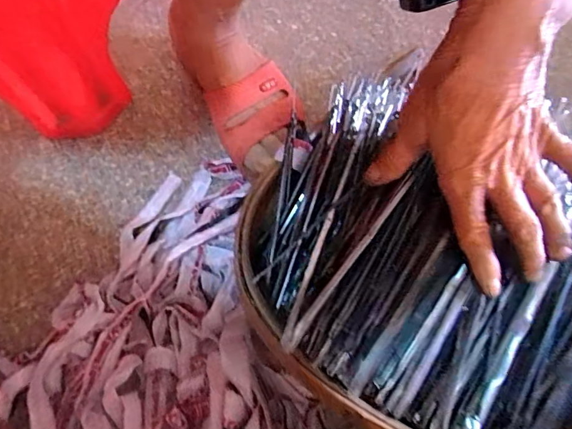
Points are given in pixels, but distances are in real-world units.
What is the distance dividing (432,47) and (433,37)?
15 millimetres

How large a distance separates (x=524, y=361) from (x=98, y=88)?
0.49 m

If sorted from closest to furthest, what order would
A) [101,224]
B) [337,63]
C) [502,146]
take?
[502,146]
[101,224]
[337,63]

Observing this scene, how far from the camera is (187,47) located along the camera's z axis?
0.49m

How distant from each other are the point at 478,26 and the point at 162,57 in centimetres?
44.2

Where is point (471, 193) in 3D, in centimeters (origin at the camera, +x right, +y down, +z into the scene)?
(11.0, -1.2, 26.0)

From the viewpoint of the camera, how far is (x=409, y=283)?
28.7cm

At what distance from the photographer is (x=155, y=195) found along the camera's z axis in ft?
1.66

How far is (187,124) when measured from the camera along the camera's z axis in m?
0.53

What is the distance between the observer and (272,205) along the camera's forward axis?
15.71 inches

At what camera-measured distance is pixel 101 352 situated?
0.41 m

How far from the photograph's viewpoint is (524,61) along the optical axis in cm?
21.8

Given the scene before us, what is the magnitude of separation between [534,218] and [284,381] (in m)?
0.25

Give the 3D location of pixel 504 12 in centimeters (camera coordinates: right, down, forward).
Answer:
(10.3, -9.6, 20.7)

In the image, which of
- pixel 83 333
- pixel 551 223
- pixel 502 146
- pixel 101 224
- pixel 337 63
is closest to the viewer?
pixel 502 146

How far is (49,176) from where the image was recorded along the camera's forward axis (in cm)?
52.0

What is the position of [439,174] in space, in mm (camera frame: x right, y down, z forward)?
(91, -24, 261)

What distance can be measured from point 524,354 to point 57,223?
46.3 centimetres

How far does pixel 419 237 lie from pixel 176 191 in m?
0.30

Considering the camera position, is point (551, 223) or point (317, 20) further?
point (317, 20)

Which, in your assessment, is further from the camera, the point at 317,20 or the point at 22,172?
the point at 317,20

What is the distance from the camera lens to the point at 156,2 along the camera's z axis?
59.4 cm

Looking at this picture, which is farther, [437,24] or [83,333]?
[437,24]
